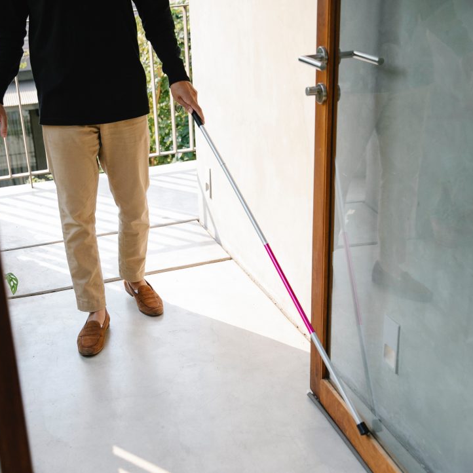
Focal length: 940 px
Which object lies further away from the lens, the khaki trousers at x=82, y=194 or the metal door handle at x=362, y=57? That's the khaki trousers.
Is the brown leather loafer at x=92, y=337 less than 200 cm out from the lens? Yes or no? No
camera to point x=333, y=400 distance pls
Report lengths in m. Maybe 2.932 m.
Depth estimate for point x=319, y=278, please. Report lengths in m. Point x=319, y=278 sits about 2.914 m away.
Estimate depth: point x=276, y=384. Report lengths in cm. About 317.8 cm from the camera.
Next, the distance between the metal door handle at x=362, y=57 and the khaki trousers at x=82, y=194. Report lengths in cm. Just about 117.4 cm.
